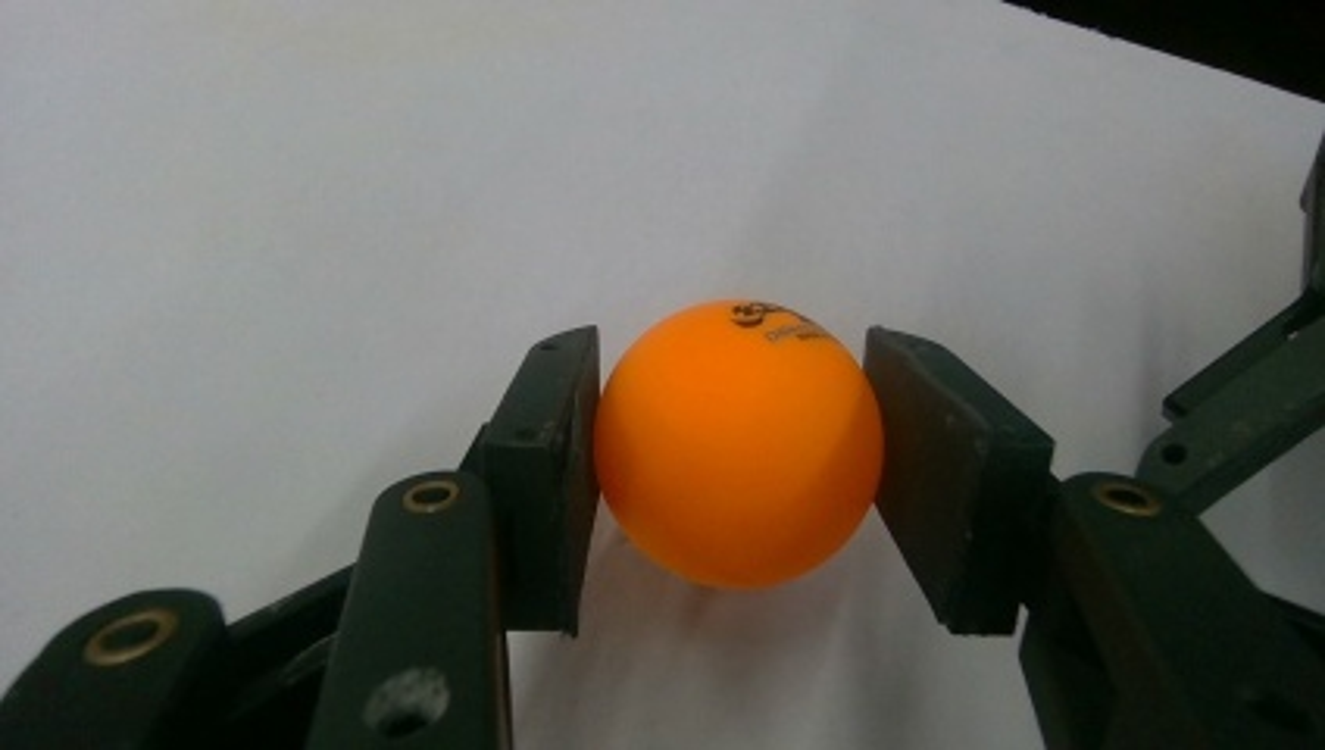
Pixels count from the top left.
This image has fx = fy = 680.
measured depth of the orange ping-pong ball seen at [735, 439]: 8 centimeters
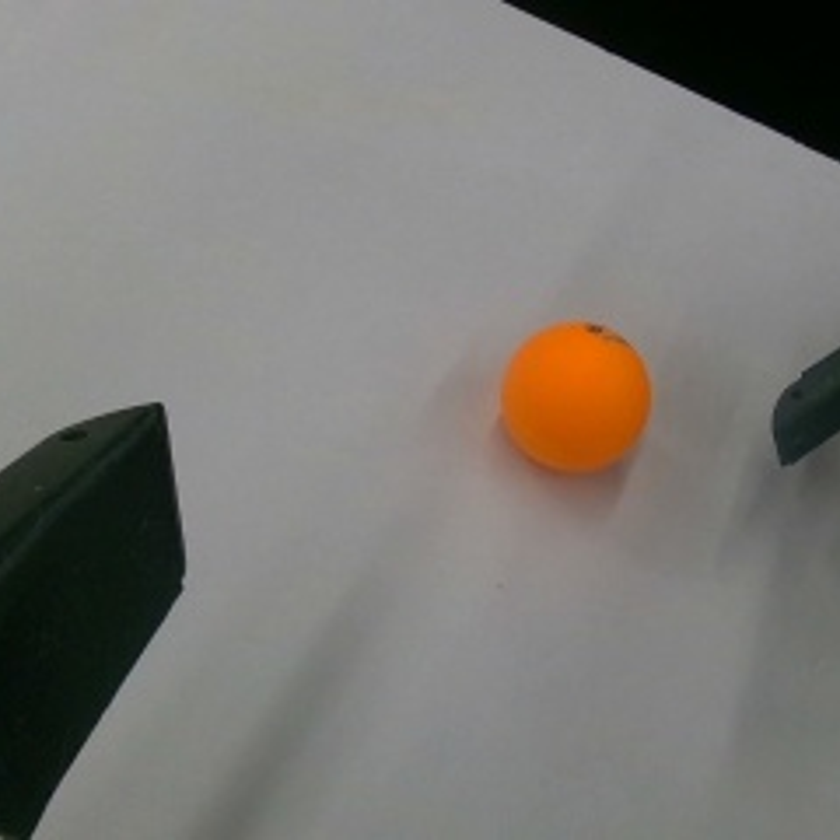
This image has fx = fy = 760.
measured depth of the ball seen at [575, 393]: 19 centimeters
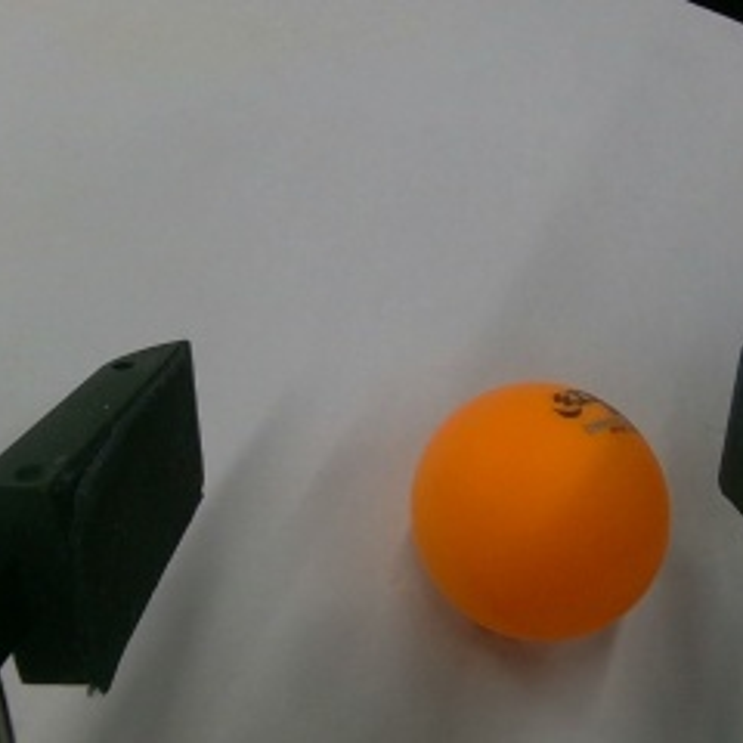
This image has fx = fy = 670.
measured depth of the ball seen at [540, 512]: 9 centimeters
